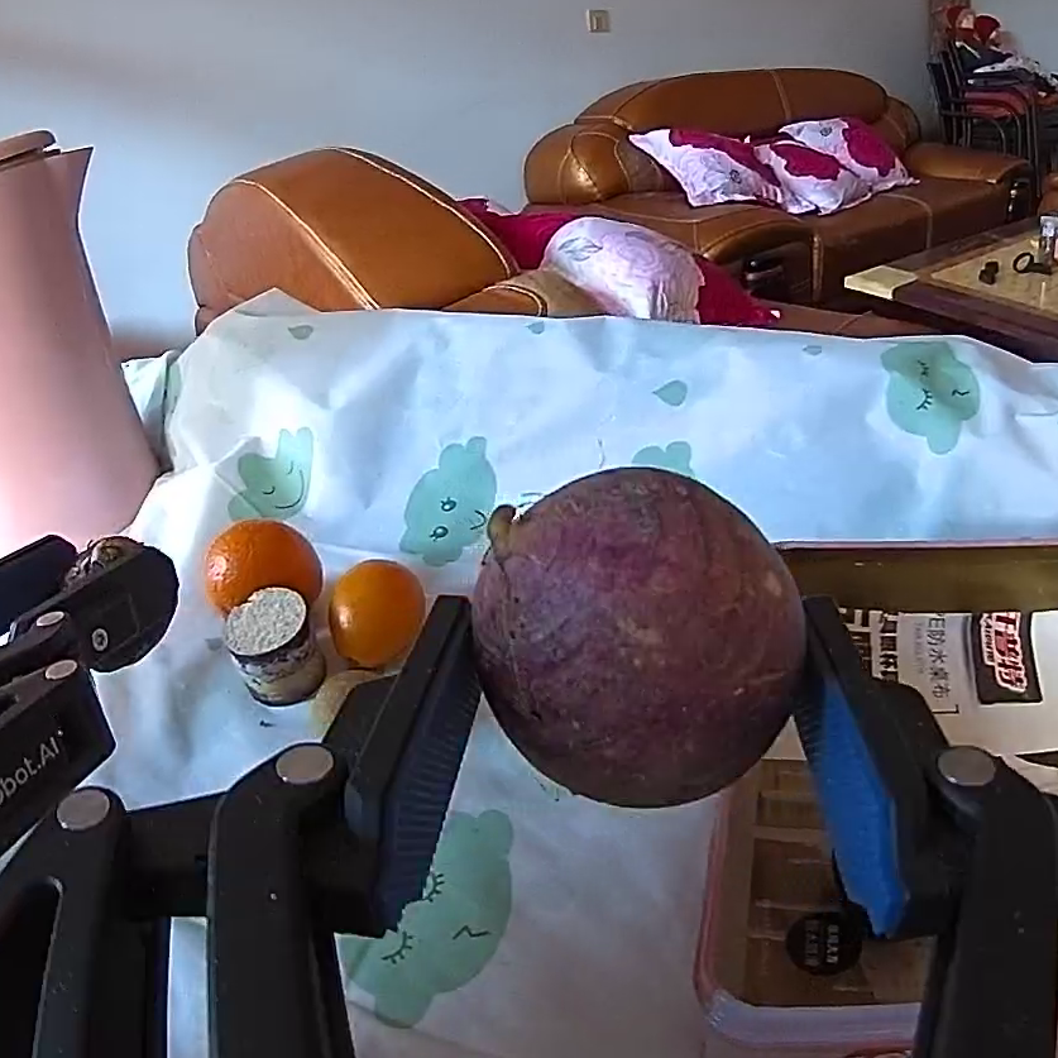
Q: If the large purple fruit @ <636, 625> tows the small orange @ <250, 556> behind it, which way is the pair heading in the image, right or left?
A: right
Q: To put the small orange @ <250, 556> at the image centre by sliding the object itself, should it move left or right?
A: right
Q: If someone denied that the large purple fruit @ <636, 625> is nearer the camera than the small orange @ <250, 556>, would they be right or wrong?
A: wrong
